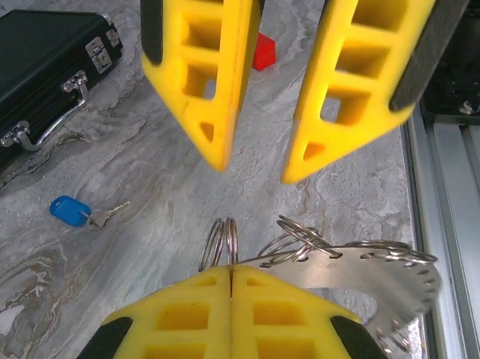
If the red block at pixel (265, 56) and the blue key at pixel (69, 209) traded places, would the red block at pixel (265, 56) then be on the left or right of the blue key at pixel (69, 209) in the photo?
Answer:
left
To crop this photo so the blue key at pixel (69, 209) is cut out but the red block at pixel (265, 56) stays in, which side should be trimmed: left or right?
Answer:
left
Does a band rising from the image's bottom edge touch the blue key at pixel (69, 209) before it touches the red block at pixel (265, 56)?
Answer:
yes
